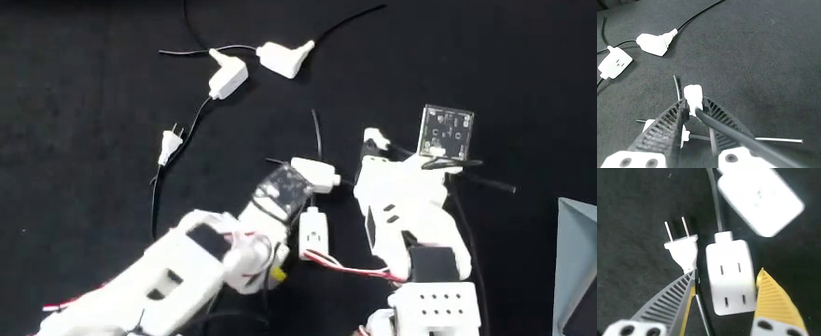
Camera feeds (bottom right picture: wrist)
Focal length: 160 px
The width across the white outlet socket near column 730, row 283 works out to 3.1 centimetres.
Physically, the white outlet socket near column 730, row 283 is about 5.7 centimetres in length.
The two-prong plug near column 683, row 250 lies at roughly 11.9 centimetres from the camera.
